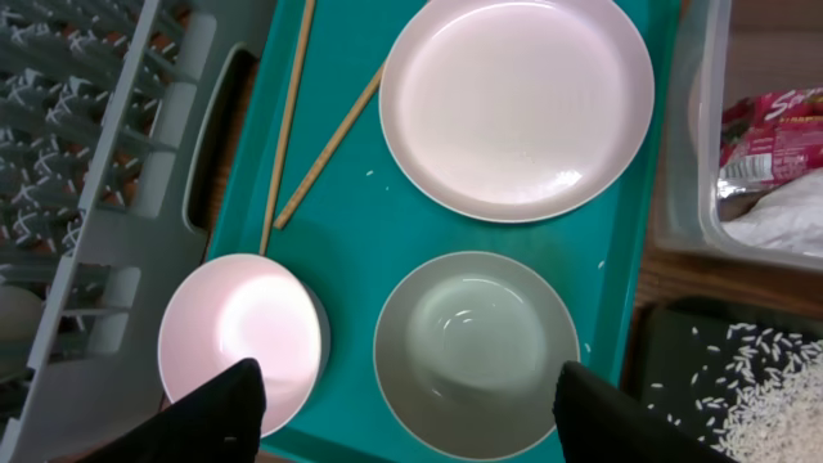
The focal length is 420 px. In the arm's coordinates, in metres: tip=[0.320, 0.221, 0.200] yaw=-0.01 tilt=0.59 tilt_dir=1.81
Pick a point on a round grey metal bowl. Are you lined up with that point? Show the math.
Round grey metal bowl: pixel (476, 335)
Going straight down, the gripper lands at: (456, 319)
Error right in the picture ≈ 0.014 m
Error up in the picture ≈ -0.011 m
Picture right, in the arm's axes = (cos(yaw), sin(yaw)) = (cos(-0.01), sin(-0.01)) = (1.000, -0.010)
Picture up, in the arm's axes = (-sin(yaw), cos(yaw)) = (0.010, 1.000)
Move = error right * picture right + error up * picture up = 0.014 * (1.000, -0.010) + (-0.011) * (0.010, 1.000) = (0.014, -0.011) m
Target = tip + move = (0.320, 0.221) + (0.014, -0.011) = (0.334, 0.210) m
Length of the move = sqrt(0.014^2 + (-0.011)^2) = 0.018 m
Lined up (within 0.02 m)? 0.018 < 0.02, so yes
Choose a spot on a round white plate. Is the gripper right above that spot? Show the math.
Round white plate: pixel (518, 84)
Going straight down, the gripper lands at: (456, 319)
Error right in the picture ≈ 0.048 m
Error up in the picture ≈ 0.168 m
Picture right, in the arm's axes = (cos(yaw), sin(yaw)) = (cos(-0.01), sin(-0.01)) = (1.000, -0.010)
Picture up, in the arm's axes = (-sin(yaw), cos(yaw)) = (0.010, 1.000)
Move = error right * picture right + error up * picture up = 0.048 * (1.000, -0.010) + 0.168 * (0.010, 1.000) = (0.050, 0.168) m
Target = tip + move = (0.320, 0.221) + (0.050, 0.168) = (0.370, 0.389) m
Length of the move = sqrt(0.050^2 + 0.168^2) = 0.175 m
Lined up (within 0.02 m)? 0.175 >= 0.02, so no
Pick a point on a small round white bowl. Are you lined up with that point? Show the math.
Small round white bowl: pixel (244, 313)
Going straight down, the gripper lands at: (456, 319)
Error right in the picture ≈ -0.156 m
Error up in the picture ≈ 0.002 m
Picture right, in the arm's axes = (cos(yaw), sin(yaw)) = (cos(-0.01), sin(-0.01)) = (1.000, -0.010)
Picture up, in the arm's axes = (-sin(yaw), cos(yaw)) = (0.010, 1.000)
Move = error right * picture right + error up * picture up = -0.156 * (1.000, -0.010) + 0.002 * (0.010, 1.000) = (-0.156, 0.004) m
Target = tip + move = (0.320, 0.221) + (-0.156, 0.004) = (0.164, 0.225) m
Length of the move = sqrt((-0.156)^2 + 0.004^2) = 0.156 m
Lined up (within 0.02 m)? 0.156 >= 0.02, so no
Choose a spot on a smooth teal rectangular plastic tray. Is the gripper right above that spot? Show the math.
Smooth teal rectangular plastic tray: pixel (367, 229)
Going straight down, the gripper lands at: (456, 319)
Error right in the picture ≈ -0.067 m
Error up in the picture ≈ 0.065 m
Picture right, in the arm's axes = (cos(yaw), sin(yaw)) = (cos(-0.01), sin(-0.01)) = (1.000, -0.010)
Picture up, in the arm's axes = (-sin(yaw), cos(yaw)) = (0.010, 1.000)
Move = error right * picture right + error up * picture up = -0.067 * (1.000, -0.010) + 0.065 * (0.010, 1.000) = (-0.066, 0.066) m
Target = tip + move = (0.320, 0.221) + (-0.066, 0.066) = (0.254, 0.287) m
Length of the move = sqrt((-0.066)^2 + 0.066^2) = 0.093 m
Lined up (within 0.02 m)? 0.093 >= 0.02, so no
